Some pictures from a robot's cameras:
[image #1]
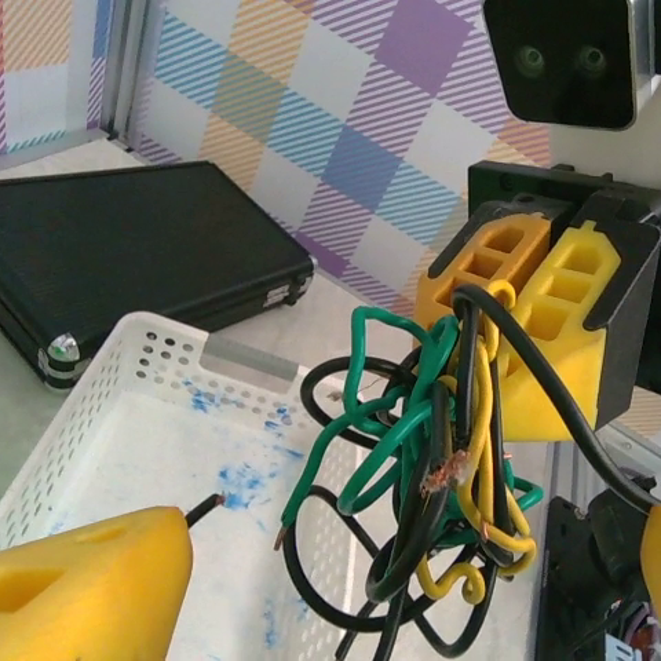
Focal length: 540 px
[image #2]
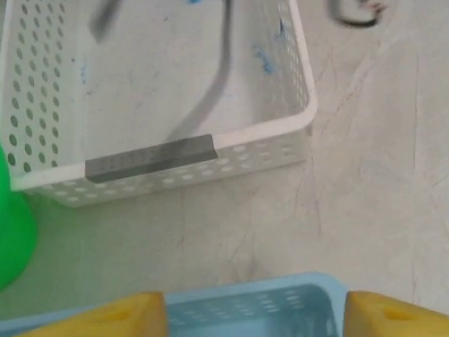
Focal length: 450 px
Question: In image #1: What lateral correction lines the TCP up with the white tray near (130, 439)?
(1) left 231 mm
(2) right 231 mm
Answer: 1

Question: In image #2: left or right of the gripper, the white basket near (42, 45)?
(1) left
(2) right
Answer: 1

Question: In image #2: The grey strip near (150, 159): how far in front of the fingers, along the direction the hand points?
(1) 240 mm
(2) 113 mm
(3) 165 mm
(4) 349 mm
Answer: 3

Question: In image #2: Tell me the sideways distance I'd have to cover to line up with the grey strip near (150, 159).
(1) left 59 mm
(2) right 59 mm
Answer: 1

